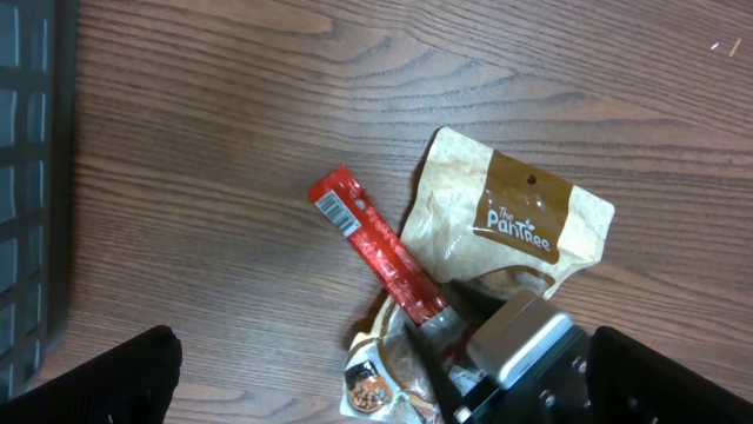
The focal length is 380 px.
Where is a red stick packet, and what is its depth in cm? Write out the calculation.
Pixel: (338, 196)
Endpoints: (324, 178), (429, 318)
Span in pixels = √((429 - 324)² + (318 - 178)²) = 175 px
Actual span ≈ 12.5 cm
Distance = focal length · actual span / span in pixels = 380 · 12.5 / 175 = 27.1 cm
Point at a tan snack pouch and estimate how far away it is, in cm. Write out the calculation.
Pixel: (506, 230)
Endpoints: (480, 283), (531, 166)
Span in pixels = √((531 - 480)² + (283 - 166)²) = 128 px
Actual span ≈ 9.4 cm
Distance = focal length · actual span / span in pixels = 380 · 9.4 / 128 = 27.9 cm
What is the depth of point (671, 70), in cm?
28.1
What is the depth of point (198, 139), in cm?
25.6
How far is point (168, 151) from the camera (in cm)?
25.6
